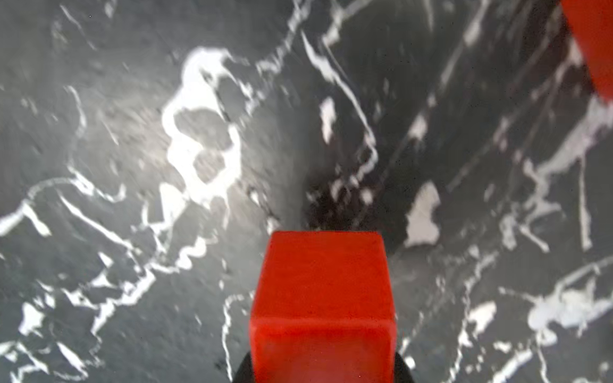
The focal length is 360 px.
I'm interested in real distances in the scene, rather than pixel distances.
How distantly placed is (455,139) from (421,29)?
30 millimetres

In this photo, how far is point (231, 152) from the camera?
0.106 m

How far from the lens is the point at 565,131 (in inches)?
3.70

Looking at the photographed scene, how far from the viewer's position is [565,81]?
3.50 inches

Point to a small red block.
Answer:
(322, 285)

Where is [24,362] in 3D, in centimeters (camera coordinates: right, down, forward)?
(-10.7, 6.0, 14.8)

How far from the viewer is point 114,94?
0.338ft

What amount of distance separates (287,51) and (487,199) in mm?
71

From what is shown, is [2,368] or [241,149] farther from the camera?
[2,368]

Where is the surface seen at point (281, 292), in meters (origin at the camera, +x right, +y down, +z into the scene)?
(-0.004, 0.017, 0.069)

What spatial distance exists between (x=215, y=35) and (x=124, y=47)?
0.083 feet

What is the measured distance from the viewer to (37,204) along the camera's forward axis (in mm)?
120

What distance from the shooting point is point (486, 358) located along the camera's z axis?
5.03 inches

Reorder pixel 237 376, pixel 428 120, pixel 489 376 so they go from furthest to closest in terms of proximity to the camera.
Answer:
pixel 489 376, pixel 428 120, pixel 237 376

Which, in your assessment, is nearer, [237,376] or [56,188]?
[237,376]

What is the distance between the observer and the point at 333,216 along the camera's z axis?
11.1cm

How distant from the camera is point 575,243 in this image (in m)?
0.107

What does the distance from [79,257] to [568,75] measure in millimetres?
157
